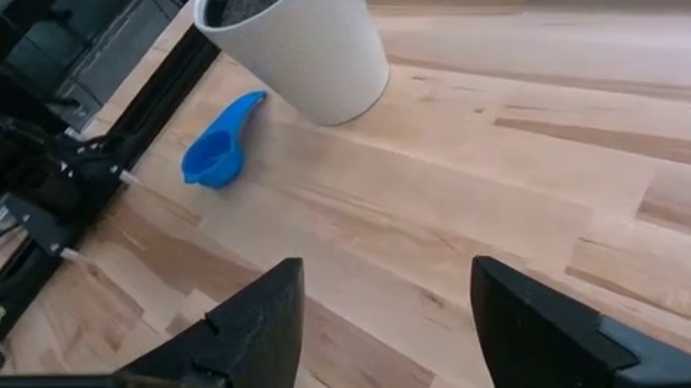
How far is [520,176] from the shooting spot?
0.324 meters

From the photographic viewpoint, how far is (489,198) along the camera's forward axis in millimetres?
327

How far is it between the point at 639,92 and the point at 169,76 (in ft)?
1.745

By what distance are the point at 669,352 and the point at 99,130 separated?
721 mm

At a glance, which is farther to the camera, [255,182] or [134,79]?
[134,79]

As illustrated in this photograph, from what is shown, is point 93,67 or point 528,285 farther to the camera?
point 93,67

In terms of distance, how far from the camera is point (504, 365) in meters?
0.088

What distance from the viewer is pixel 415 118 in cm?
39.8

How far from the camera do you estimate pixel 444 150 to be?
0.366 metres

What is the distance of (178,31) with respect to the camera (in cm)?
71.2

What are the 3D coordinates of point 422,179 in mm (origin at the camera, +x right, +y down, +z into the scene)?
(59, -11, 362)

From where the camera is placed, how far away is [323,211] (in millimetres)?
394

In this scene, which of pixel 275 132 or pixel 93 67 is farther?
pixel 93 67

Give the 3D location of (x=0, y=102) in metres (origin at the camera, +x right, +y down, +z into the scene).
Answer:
(-0.597, -0.158, 0.811)

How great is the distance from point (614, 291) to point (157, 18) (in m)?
3.732

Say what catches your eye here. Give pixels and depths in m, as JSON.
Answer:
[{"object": "white plant pot", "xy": [297, 21], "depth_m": 0.331}]

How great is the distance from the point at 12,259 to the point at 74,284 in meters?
0.114

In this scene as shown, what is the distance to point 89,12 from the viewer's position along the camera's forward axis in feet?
11.281
